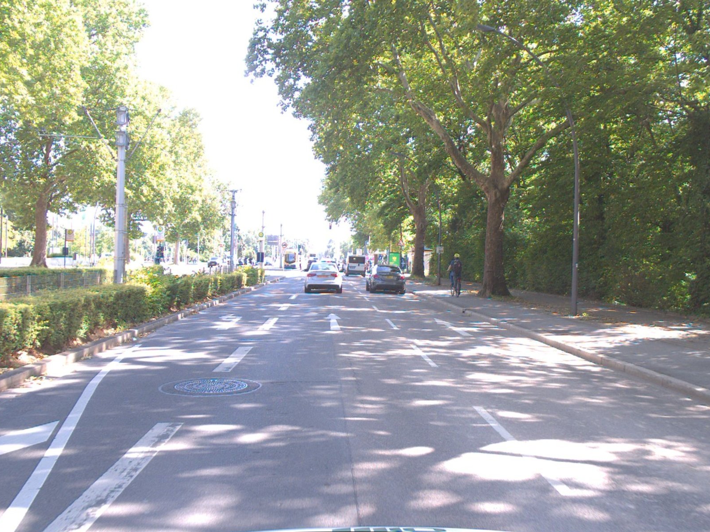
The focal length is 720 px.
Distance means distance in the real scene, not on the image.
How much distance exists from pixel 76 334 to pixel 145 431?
20.6 ft

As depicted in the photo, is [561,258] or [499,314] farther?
[561,258]

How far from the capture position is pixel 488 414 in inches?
290

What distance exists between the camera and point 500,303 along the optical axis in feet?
82.5

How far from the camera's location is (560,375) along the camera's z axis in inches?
402

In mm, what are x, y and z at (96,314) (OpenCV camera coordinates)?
(-4720, 845, 13028)

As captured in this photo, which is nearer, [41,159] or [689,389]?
[689,389]

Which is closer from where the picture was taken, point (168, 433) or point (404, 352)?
point (168, 433)

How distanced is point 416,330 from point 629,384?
685cm

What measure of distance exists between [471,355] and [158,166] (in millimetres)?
51185

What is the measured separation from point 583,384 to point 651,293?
52.9 feet

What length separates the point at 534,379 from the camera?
9.70m

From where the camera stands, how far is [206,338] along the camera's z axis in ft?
45.4

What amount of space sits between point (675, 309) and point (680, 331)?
663cm

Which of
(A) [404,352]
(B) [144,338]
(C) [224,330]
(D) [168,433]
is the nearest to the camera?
(D) [168,433]

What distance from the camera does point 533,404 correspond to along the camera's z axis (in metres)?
7.97

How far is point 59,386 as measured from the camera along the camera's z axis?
8.58 metres

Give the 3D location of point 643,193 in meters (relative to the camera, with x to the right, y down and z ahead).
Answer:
(10.60, -2.55, 26.41)

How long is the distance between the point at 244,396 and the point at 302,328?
798 centimetres

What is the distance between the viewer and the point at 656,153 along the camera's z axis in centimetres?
2053

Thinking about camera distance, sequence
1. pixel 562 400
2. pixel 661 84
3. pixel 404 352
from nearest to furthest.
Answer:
pixel 562 400 < pixel 404 352 < pixel 661 84

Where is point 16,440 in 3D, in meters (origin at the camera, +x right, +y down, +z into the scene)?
(-2.85, 1.40, 6.01)

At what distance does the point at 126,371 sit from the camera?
9726mm
